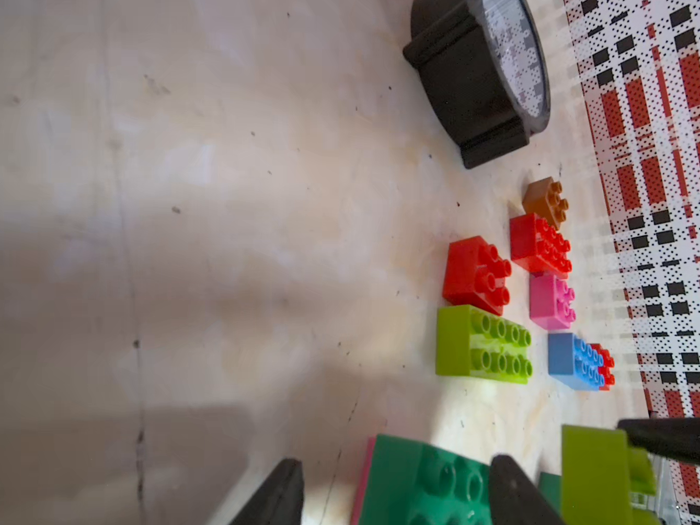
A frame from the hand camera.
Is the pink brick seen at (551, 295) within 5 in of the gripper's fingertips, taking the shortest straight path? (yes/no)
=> no
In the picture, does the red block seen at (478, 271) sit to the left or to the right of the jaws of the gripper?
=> right
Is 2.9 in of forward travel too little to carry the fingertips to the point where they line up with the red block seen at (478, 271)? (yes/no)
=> yes
